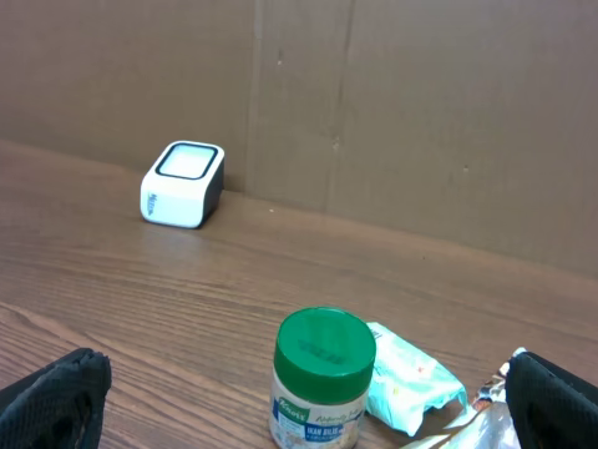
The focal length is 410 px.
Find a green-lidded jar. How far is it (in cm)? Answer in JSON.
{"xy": [325, 347], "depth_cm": 25.1}
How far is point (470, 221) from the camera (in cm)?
59.9
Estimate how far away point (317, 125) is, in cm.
61.7
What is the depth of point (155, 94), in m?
0.69
